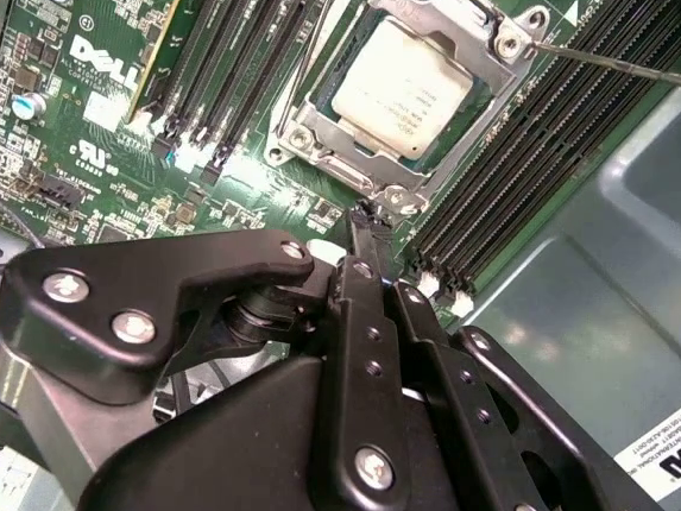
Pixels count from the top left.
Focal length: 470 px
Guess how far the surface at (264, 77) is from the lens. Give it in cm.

About 17.8 cm from the camera.

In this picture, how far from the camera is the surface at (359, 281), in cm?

11.9 cm.

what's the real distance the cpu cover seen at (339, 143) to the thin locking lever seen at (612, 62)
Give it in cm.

roughly 9.3 cm

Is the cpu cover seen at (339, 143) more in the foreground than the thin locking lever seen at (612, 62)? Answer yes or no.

No

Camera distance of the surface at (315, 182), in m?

About 0.202 m.

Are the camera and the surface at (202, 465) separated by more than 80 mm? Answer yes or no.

No

